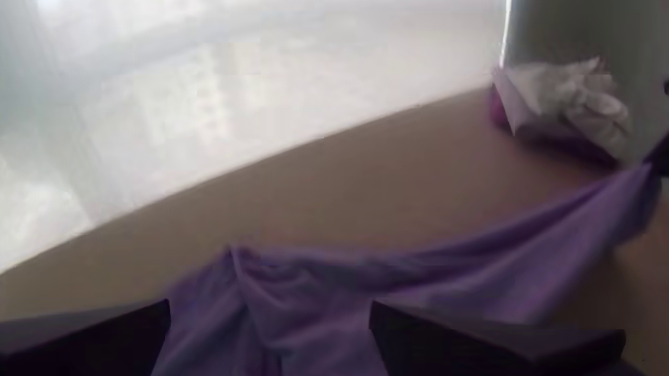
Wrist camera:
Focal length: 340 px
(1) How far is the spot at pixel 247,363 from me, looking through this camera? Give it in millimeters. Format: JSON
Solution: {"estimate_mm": 282}
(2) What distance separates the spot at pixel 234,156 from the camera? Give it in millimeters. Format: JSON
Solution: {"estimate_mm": 783}
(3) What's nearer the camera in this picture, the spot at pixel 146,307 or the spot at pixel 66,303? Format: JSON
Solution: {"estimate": "spot at pixel 146,307"}
